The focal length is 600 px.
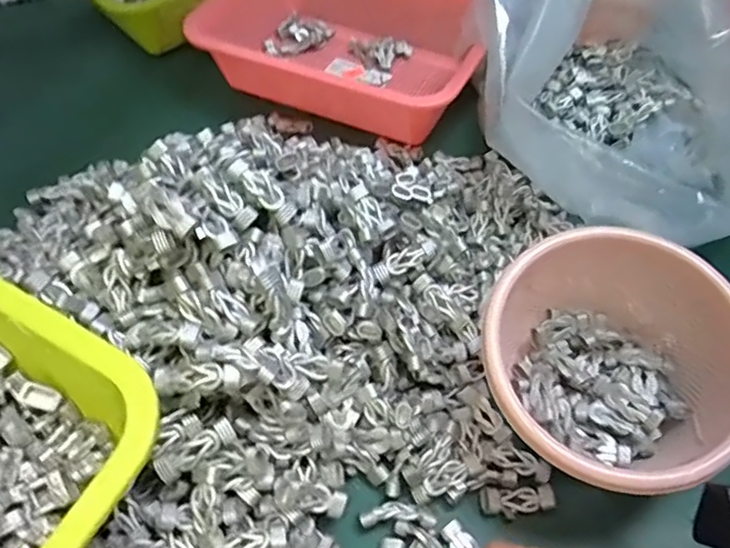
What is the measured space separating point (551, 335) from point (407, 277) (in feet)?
0.348

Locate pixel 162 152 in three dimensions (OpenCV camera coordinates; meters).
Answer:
(-0.129, -0.078, 0.390)

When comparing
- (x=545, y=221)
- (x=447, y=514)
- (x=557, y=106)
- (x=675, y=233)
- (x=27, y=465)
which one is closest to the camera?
(x=27, y=465)

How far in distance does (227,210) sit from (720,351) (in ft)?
1.012

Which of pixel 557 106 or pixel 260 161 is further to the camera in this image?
pixel 557 106

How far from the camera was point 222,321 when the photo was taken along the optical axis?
1.114 ft

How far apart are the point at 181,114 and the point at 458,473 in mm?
422

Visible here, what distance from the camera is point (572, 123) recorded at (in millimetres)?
503

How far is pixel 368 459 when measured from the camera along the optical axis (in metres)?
0.367

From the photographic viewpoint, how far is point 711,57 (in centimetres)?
45.6

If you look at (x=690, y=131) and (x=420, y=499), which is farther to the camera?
(x=690, y=131)

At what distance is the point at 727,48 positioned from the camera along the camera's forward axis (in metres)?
0.443

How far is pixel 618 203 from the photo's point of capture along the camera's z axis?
42.3cm

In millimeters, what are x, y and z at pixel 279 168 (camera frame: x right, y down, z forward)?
(-51, -64, 365)

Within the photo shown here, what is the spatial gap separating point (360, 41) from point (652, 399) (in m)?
0.456

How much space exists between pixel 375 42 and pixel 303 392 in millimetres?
413

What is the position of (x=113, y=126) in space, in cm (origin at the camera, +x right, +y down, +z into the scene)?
(-23.6, -13.8, 57.5)

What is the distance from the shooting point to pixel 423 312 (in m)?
0.397

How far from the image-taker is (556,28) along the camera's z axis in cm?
44.6

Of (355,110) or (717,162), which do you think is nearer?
(717,162)

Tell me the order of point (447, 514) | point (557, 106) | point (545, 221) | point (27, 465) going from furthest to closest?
point (557, 106) → point (545, 221) → point (447, 514) → point (27, 465)

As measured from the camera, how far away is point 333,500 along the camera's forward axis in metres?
0.349

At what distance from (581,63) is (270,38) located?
0.322 meters
